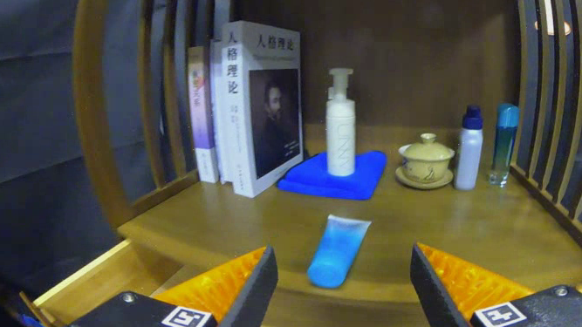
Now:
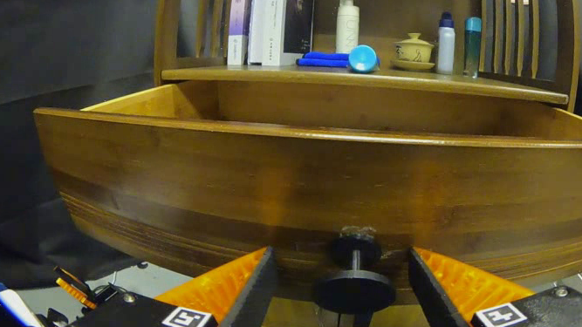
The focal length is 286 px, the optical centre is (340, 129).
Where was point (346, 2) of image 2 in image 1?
[337, 95]
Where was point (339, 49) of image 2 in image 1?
[331, 163]
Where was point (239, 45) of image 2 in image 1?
[209, 161]
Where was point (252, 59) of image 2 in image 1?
[226, 179]
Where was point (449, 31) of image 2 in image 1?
[475, 136]
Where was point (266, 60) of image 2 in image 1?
[238, 189]
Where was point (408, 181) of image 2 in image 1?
out of view
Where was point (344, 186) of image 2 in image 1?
out of view
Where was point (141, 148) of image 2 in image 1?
out of view
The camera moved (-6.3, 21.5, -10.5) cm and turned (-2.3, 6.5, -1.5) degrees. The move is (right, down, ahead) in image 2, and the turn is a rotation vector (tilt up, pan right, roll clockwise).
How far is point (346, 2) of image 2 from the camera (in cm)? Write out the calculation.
Match in image 1: (337, 95)
Lens distortion: too large to triangulate
Depth by eye ≈ 51.9 cm
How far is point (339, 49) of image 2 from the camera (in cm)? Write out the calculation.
Match in image 1: (331, 163)
Lens distortion: too large to triangulate
Depth by eye ≈ 53.5 cm
